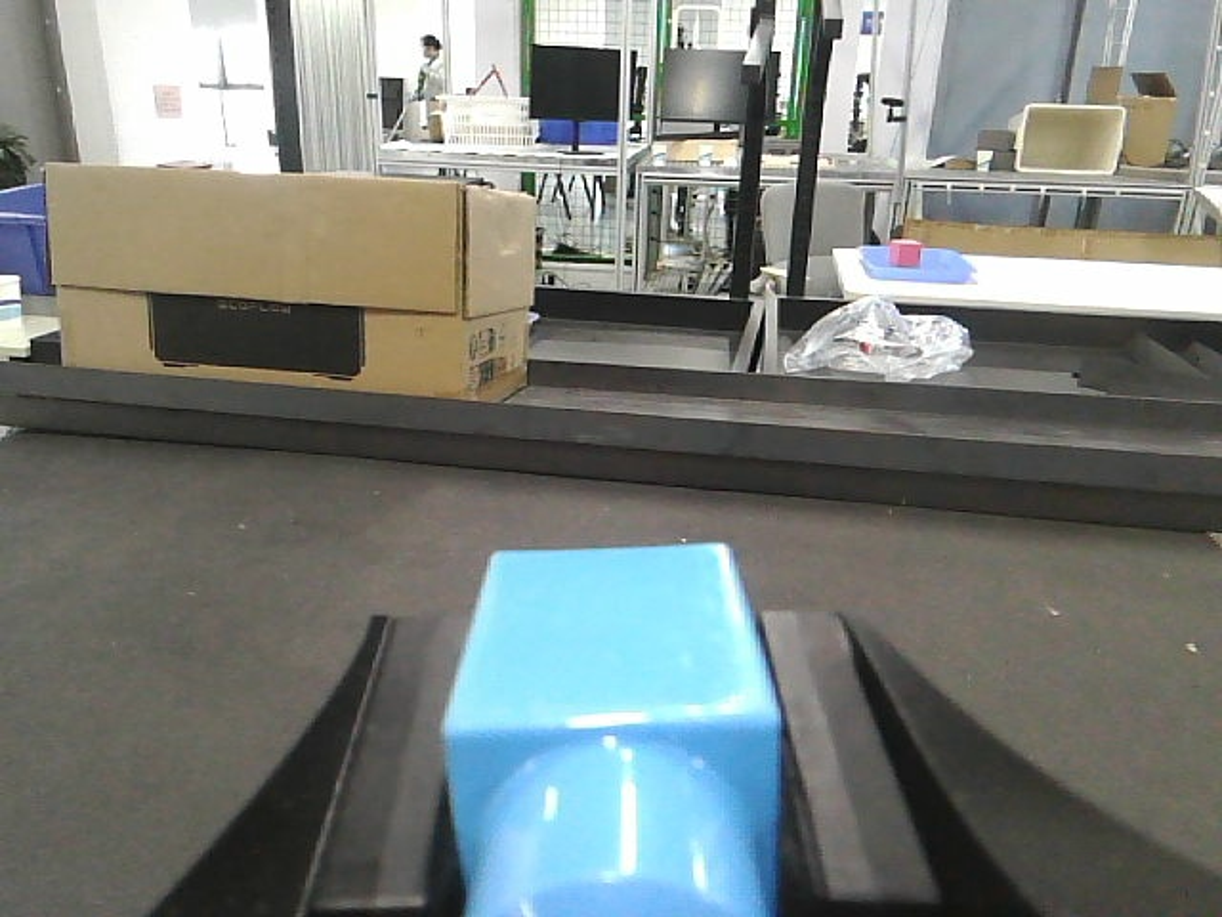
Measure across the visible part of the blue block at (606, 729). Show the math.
True size ≈ 3.0 cm
Edges: (445, 729), (783, 729)
Size in pixels = 783 − 445 = 338 px
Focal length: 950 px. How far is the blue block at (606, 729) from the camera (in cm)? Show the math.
Distance = focal length × true size / size in pixels = 950 × 3.0 / 338 = 8.4 cm
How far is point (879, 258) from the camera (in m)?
2.119
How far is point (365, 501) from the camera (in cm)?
89.5
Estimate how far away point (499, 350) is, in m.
1.054
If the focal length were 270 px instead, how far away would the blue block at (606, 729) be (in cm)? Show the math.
Distance = focal length × true size / size in pixels = 270 × 3.0 / 338 = 2.4 cm
